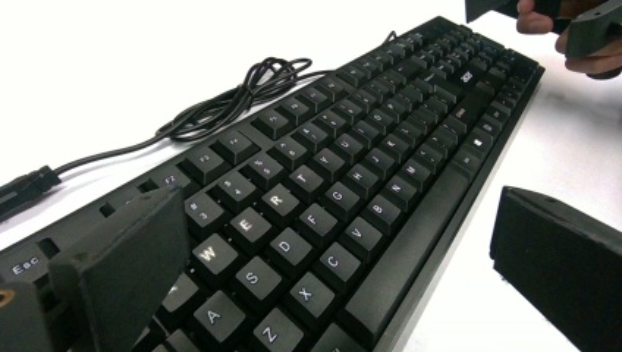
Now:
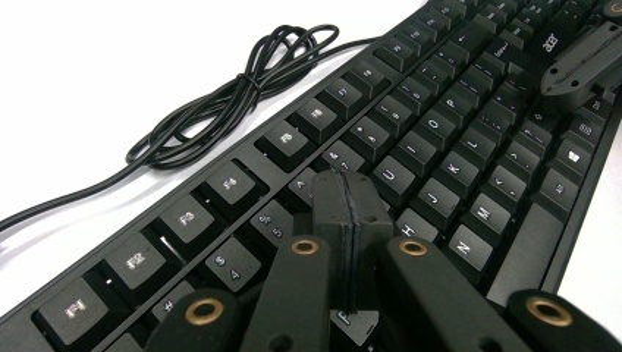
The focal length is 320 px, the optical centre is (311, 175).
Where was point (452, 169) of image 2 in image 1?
[390, 144]
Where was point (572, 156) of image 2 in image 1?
[477, 142]
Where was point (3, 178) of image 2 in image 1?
[64, 143]
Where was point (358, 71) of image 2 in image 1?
[325, 83]
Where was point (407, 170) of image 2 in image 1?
[357, 142]
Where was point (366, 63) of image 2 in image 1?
[330, 79]
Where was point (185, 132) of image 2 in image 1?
[197, 120]
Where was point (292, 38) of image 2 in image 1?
[277, 66]
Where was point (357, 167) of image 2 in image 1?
[322, 138]
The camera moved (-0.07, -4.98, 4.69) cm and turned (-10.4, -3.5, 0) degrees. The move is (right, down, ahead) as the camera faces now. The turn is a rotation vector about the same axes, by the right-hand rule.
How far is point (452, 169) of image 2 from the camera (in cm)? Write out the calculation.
Same point in image 1: (390, 144)
Lens distortion: small
With the camera's turn undone = (390, 144) rotated by (10.4, 3.5, 0) degrees = (414, 83)
Shift in y = 83 - 169 = -86 px
Pixels from centre = 83 - 175 = -92 px
Depth = (focal length * move down - pixels from centre * move ahead) / shift = (320 * (-4.98) - (-92) * 4.69) / (-86) = (-1593.6 - (-431.48)) / (-86) = -1162.12 / (-86) = 13.5 cm
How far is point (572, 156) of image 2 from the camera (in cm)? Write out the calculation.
Same point in image 1: (477, 142)
Lens distortion: small
With the camera's turn undone = (477, 142) rotated by (10.4, 3.5, 0) degrees = (510, 79)
Shift in y = 79 - 156 = -77 px
Pixels from centre = 79 - 175 = -96 px
Depth = (focal length * move down - pixels from centre * move ahead) / shift = (320 * (-4.98) - (-96) * 4.69) / (-77) = (-1593.6 - (-450.24)) / (-77) = -1143.36 / (-77) = 14.8 cm
